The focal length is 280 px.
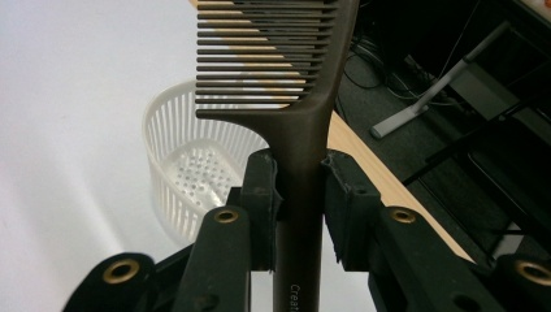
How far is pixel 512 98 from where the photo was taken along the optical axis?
1.16m

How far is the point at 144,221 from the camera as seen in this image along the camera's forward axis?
254 mm

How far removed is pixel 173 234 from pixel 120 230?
4.4 cm

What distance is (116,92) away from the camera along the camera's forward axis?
31.8 centimetres

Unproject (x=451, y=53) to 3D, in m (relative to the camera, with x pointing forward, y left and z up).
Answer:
(1.409, -0.887, 0.511)

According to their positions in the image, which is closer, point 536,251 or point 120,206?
point 120,206

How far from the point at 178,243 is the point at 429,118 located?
1.64 m

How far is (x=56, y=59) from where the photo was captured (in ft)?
1.04

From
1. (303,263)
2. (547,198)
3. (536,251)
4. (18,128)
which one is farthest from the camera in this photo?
(536,251)

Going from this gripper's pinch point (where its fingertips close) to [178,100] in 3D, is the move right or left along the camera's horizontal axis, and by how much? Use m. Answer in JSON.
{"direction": "left", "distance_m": 0.091}

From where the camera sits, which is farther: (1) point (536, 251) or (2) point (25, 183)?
(1) point (536, 251)

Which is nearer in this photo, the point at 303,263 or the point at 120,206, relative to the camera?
the point at 303,263

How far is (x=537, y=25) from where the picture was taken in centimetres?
67.3

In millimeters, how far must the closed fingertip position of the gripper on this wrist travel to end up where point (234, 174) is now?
194

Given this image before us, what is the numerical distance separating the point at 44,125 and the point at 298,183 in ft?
0.98

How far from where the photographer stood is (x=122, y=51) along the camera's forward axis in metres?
0.35

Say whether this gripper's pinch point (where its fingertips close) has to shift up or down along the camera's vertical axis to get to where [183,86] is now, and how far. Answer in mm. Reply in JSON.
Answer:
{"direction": "up", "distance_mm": 64}

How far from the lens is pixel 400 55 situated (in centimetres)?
140.5

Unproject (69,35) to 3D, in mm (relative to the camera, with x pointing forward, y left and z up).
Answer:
(340, 250, 146)

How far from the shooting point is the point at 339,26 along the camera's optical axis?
77mm

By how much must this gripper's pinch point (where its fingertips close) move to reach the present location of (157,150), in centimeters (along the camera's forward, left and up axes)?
(14.4, 11.5, 1.1)

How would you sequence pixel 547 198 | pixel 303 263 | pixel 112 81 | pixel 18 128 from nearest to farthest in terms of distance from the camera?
1. pixel 303 263
2. pixel 18 128
3. pixel 112 81
4. pixel 547 198

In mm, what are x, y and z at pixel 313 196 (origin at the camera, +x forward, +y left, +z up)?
(87, -12, -13)

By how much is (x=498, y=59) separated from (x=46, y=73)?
4.892 ft

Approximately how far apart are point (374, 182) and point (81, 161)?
1.137 feet

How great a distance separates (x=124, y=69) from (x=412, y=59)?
68.19 inches

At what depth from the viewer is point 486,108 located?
1256 millimetres
